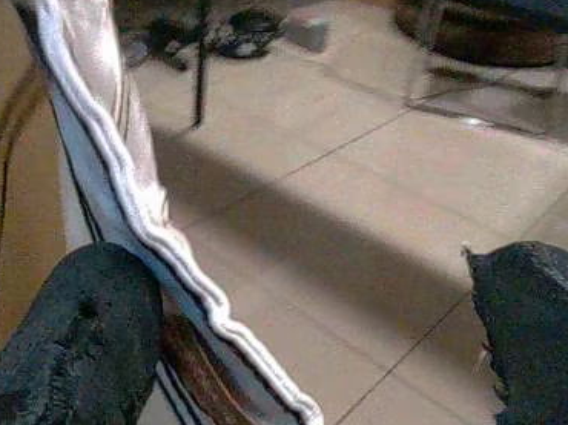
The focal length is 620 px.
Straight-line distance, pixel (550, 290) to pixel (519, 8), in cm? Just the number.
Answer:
48.6
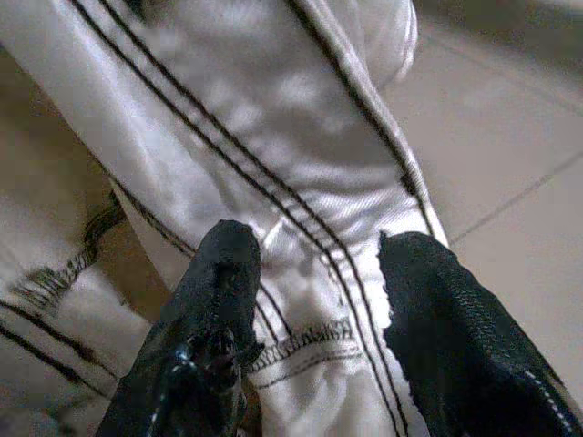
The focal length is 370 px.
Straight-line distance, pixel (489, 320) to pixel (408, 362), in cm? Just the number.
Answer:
1.9
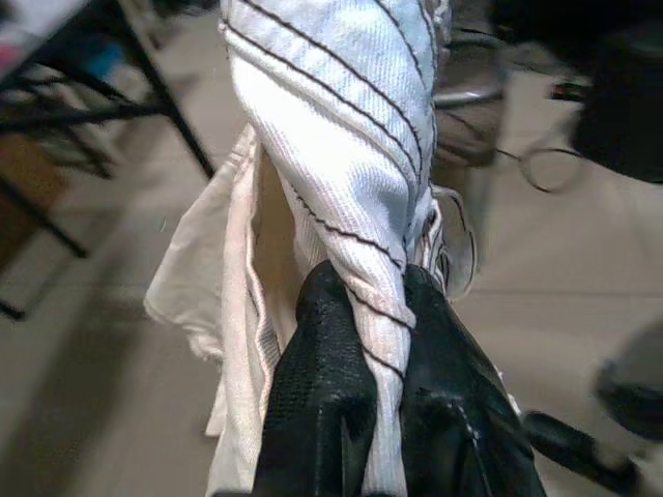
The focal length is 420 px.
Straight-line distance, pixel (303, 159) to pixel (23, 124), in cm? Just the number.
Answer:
100.8
